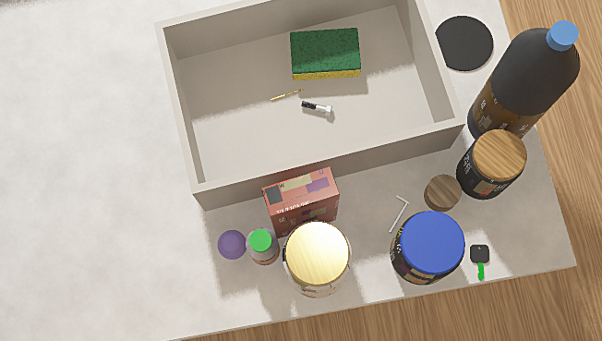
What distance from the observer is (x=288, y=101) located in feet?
3.67

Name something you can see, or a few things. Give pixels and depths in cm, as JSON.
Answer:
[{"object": "sponge", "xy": [325, 54], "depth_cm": 109.8}, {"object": "jar", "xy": [317, 259], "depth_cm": 90.6}]

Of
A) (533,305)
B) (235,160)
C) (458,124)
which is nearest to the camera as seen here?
(458,124)

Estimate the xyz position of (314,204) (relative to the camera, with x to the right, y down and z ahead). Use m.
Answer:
(0.017, 0.043, 0.913)

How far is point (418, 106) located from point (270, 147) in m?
0.24

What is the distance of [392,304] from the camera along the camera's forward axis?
72.49 inches

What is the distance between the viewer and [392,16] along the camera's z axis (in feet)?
3.77

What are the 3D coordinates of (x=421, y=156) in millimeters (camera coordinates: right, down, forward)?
(181, -21, 1094)

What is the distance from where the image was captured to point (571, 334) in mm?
1816

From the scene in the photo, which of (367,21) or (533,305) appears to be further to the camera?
(533,305)

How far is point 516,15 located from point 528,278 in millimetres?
728

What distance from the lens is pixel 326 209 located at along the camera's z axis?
3.174 feet

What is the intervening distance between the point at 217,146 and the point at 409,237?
0.33 metres

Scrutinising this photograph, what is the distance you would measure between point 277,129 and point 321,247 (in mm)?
260

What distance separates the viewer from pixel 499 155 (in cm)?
96.8

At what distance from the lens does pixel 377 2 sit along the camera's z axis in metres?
1.13

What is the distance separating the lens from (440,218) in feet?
3.13

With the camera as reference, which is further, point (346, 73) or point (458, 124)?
point (346, 73)
